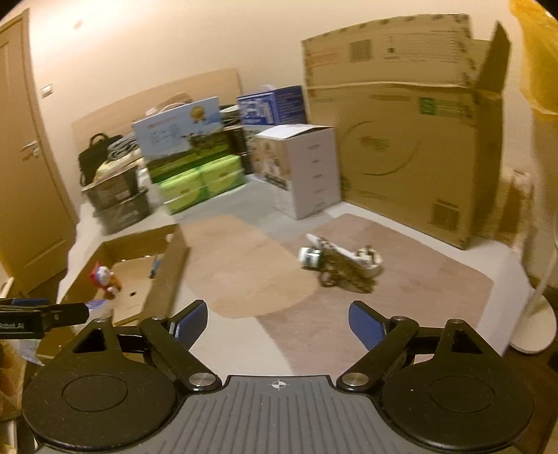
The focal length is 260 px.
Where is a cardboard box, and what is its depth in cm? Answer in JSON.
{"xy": [299, 156], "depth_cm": 50.7}
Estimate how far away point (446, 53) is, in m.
0.24
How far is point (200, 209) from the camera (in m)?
0.72
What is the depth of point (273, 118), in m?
0.60
